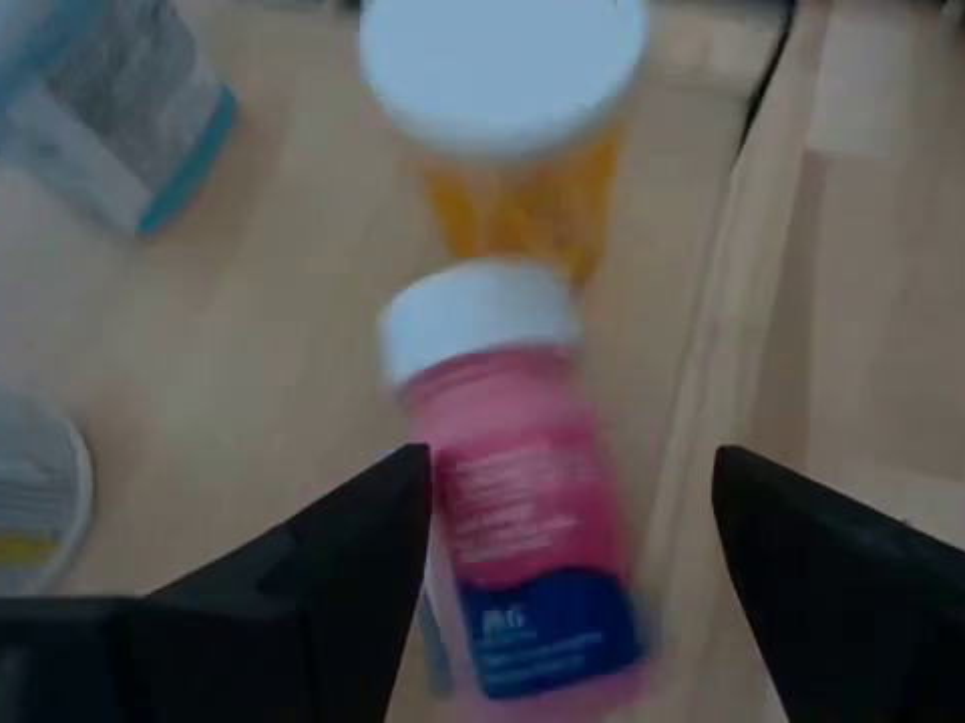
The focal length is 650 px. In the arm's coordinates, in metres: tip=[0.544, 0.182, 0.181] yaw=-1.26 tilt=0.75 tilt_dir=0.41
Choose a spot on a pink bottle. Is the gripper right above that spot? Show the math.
Pink bottle: pixel (517, 493)
Going straight down, the gripper lands at: (585, 480)
Gap right in the image ≈ -0.011 m
Gap up in the image ≈ -0.004 m
Image right, in the arm's axes = (cos(yaw), sin(yaw)) = (cos(-1.26), sin(-1.26)) = (0.306, -0.952)
Image up, in the arm's axes = (-sin(yaw), cos(yaw)) = (0.952, 0.306)
Move = gap right · image right + gap up · image up = -0.011 · (0.306, -0.952) + (-0.004) · (0.952, 0.306) = (-0.007, 0.009) m
Target = tip + move = (0.544, 0.182) + (-0.007, 0.009) = (0.537, 0.191) m
Distance to move = √((-0.007)² + 0.009²) = 0.011 m
Lined up (within 0.02 m)? 0.011 < 0.02, so yes
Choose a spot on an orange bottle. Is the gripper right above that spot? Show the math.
Orange bottle: pixel (505, 121)
Going straight down, the gripper lands at: (585, 480)
Gap right in the image ≈ -0.009 m
Gap up in the image ≈ 0.043 m
Image right, in the arm's axes = (cos(yaw), sin(yaw)) = (cos(-1.26), sin(-1.26)) = (0.306, -0.952)
Image up, in the arm's axes = (-sin(yaw), cos(yaw)) = (0.952, 0.306)
Move = gap right · image right + gap up · image up = -0.009 · (0.306, -0.952) + 0.043 · (0.952, 0.306) = (0.038, 0.022) m
Target = tip + move = (0.544, 0.182) + (0.038, 0.022) = (0.582, 0.204) m
Distance to move = √(0.038² + 0.022²) = 0.044 m
Lined up (within 0.02 m)? 0.044 ≥ 0.02, so no
